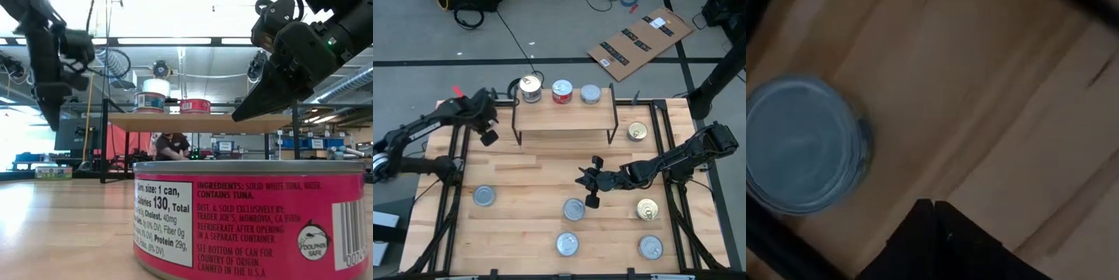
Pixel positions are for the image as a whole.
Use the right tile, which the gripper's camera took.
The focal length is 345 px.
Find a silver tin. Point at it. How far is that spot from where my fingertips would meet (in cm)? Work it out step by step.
Where the fingertips would meet: at (940, 219), depth ~ 11.0 cm
Silver tin: at (794, 143), depth ~ 21.8 cm
Ahead = object depth - fingertip depth = 21.8 - 11.0 = 10.8 cm
Right of the fingertips ~ -8.3 cm
Down from the fingertips ~ -2.9 cm
Straight-line distance = sqrt(ahead**2 + right**2 + down**2) = sqrt(10.8**2 + (-8.3)**2 + (-2.9)**2) = 13.9 cm
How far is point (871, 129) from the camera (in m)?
0.233
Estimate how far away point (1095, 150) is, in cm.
20.6
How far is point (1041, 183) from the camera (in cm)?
21.4
